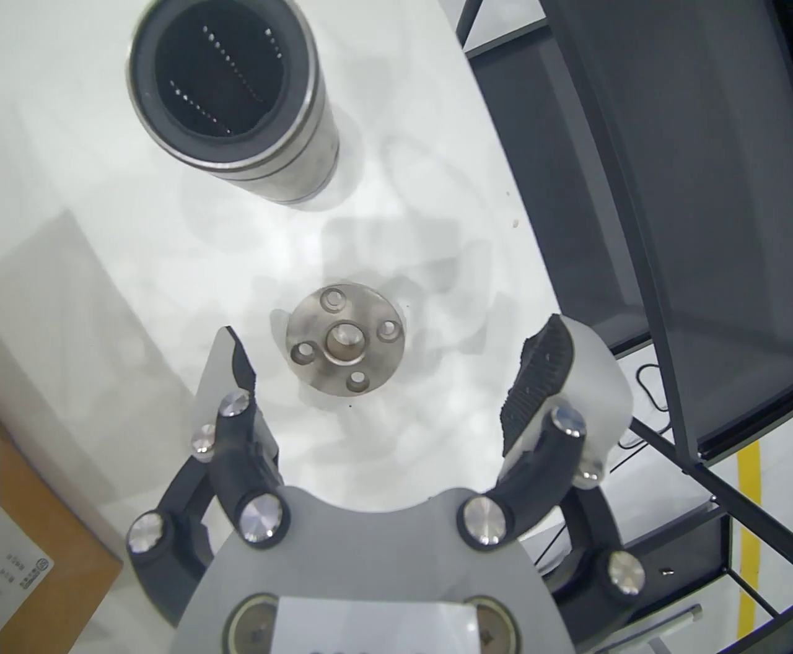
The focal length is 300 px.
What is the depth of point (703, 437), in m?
0.409
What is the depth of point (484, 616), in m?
0.046
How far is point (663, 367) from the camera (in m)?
0.392
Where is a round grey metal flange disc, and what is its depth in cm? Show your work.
Pixel: (345, 334)
Endpoints: (286, 339), (404, 339)
Size in the image = 404 - 286 = 118 px
Actual size ≈ 5.4 cm
Distance = focal length · actual size / size in the image = 300 · 5.4 / 118 = 13.7 cm
